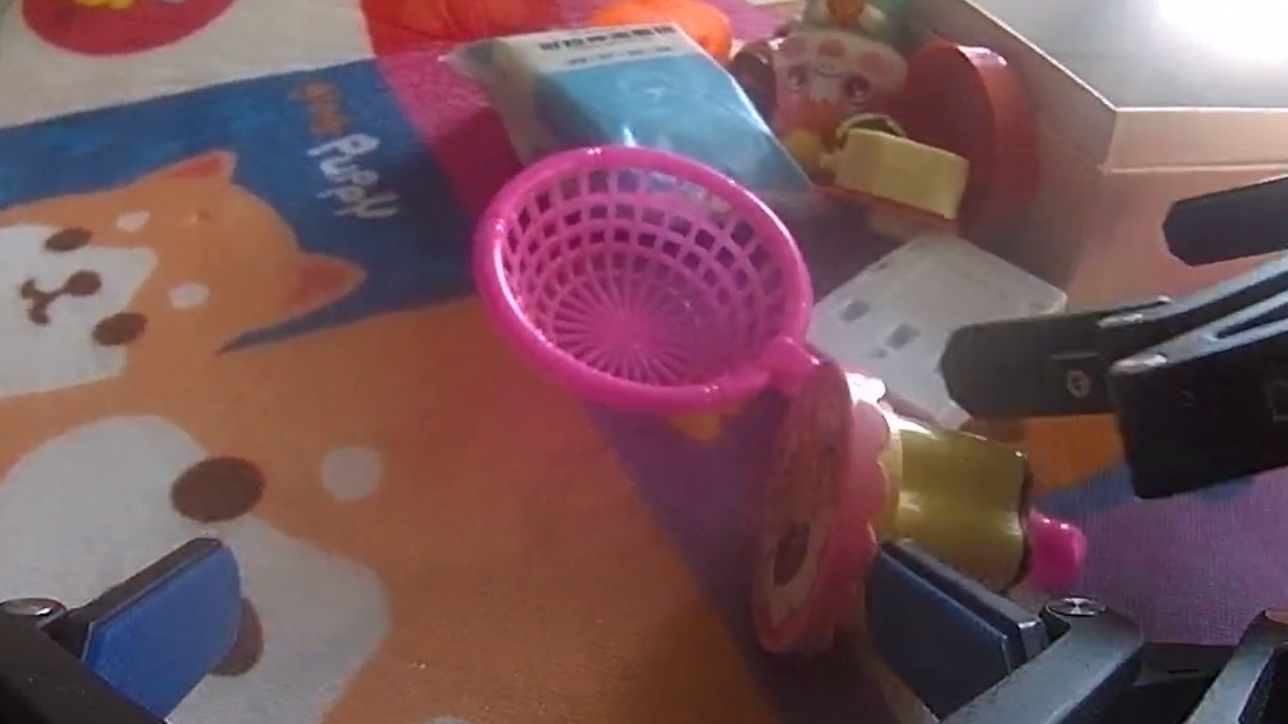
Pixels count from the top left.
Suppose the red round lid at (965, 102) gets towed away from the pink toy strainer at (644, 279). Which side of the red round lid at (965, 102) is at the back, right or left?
left
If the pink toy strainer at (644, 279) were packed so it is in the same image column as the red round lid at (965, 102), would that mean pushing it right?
yes
